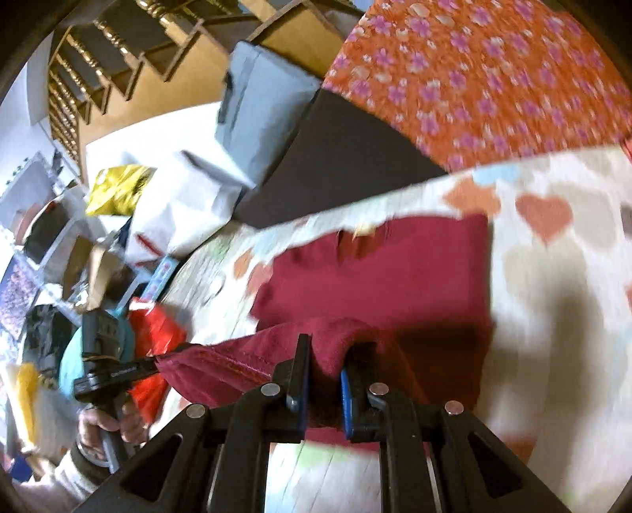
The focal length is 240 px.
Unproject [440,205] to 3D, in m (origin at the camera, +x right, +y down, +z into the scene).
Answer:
(0.196, -0.119, 0.342)

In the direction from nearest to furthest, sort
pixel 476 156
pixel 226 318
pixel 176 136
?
1. pixel 476 156
2. pixel 226 318
3. pixel 176 136

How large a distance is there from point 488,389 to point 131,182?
1.047 metres

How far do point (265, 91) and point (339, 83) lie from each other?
18.0 centimetres

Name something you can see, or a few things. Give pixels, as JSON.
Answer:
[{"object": "orange floral cloth", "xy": [474, 71]}]

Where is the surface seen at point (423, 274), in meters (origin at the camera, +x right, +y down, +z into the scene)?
(0.128, -0.006, 0.274)

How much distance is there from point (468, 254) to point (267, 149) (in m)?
0.484

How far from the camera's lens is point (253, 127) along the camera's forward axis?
47.6cm

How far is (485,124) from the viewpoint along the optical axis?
267 millimetres

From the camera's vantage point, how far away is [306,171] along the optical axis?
0.514 meters

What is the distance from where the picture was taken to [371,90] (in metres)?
0.304

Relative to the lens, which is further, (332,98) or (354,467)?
(332,98)

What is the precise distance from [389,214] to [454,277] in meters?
0.198

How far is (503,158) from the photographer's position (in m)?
0.296

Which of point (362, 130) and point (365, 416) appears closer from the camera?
point (365, 416)

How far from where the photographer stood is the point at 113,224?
770 millimetres

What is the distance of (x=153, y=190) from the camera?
0.639m

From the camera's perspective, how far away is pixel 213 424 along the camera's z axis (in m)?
0.065
